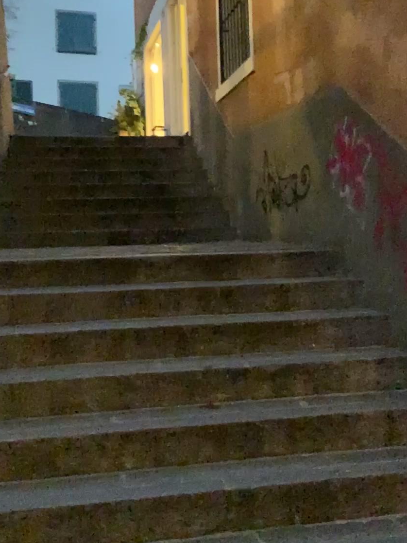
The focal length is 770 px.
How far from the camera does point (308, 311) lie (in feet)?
13.3

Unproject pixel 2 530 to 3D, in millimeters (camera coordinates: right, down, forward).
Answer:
(-678, 870, 2740)

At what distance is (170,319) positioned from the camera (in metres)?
3.88

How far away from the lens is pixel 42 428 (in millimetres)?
3156

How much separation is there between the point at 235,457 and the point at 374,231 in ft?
4.96

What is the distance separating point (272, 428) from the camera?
3.29 m

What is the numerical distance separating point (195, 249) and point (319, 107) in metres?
1.20

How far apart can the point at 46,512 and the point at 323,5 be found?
3.42m

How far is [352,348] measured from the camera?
3.77 metres

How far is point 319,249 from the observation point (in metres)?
4.64

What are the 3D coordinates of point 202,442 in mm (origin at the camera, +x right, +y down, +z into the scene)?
(0, 683, 3182)

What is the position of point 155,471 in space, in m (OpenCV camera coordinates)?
(-0.18, 0.75, 3.01)

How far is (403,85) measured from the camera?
143 inches

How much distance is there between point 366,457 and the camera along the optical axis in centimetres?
307

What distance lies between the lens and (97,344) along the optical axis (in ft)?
11.9
